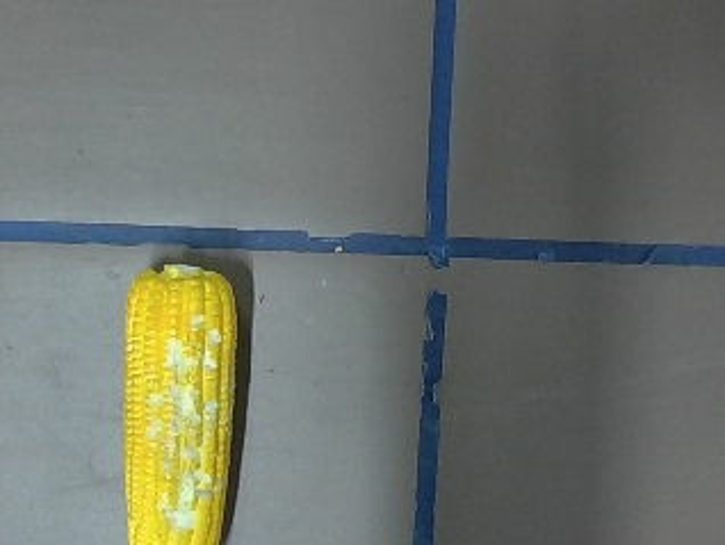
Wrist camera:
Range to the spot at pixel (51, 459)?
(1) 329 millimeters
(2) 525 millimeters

2

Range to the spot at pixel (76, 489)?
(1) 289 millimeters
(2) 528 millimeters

2

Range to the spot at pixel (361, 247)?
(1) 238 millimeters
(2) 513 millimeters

2

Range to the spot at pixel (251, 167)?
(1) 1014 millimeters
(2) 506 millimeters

2

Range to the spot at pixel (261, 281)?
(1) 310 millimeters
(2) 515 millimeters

2

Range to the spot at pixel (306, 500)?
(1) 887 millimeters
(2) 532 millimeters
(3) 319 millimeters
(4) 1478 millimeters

2

